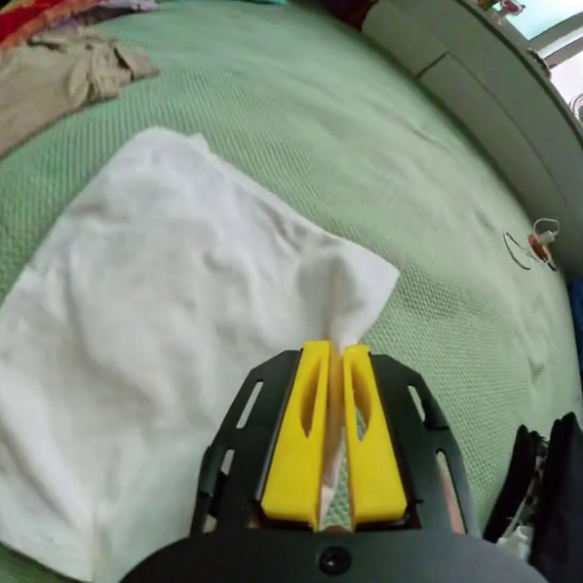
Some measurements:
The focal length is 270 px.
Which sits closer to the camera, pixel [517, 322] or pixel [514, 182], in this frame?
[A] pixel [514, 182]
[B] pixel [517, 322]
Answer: B
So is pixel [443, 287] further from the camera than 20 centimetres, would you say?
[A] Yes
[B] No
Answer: A
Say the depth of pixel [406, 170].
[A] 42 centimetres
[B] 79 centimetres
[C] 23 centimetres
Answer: A
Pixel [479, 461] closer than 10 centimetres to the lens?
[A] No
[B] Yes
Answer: A
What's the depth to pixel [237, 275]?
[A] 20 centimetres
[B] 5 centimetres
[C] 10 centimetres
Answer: A
